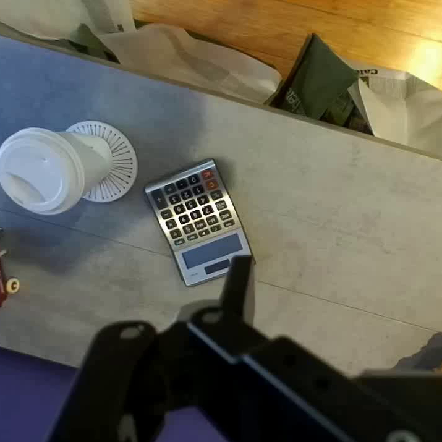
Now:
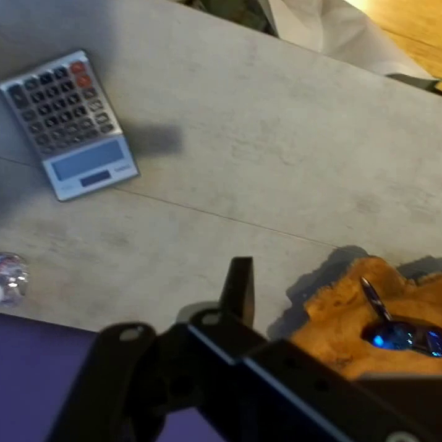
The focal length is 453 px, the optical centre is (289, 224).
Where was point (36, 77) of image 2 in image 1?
[174, 182]
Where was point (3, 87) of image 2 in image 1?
[148, 191]
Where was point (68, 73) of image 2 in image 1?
[200, 178]
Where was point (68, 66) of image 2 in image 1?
[200, 173]
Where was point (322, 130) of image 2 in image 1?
[421, 221]
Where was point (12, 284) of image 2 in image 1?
hidden
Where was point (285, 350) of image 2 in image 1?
on the gripper
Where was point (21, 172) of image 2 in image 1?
[155, 260]
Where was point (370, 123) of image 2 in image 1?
out of view
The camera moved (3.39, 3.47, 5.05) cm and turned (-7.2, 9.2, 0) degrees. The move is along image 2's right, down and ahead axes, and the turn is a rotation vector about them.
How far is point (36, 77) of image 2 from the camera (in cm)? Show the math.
Match in image 1: (174, 182)
Lens distortion: small
With the camera's turn undone = (174, 182) rotated by (7.2, -9.2, 0) degrees = (89, 119)
Disparity in x = 89 − 36 = 53 px
Pixels from centre = 89 − 289 = -200 px
Depth = (focal length × move right − pixels from centre × move ahead) / disparity = (453 × 3.39 − (-200) × 5.05) / 53 = (1535.67 − (-1010)) / 53 = 2545.67 / 53 = 48.0 cm
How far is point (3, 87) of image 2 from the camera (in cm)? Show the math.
Match in image 1: (148, 191)
Lens distortion: small
With the camera's turn undone = (148, 191) rotated by (7.2, -9.2, 0) degrees = (60, 129)
Disparity in x = 60 − 3 = 57 px
Pixels from centre = 60 − 289 = -229 px
Depth = (focal length × move right − pixels from centre × move ahead) / disparity = (453 × 3.39 − (-229) × 5.05) / 57 = (1535.67 − (-1156.45)) / 57 = 2692.12 / 57 = 47.2 cm
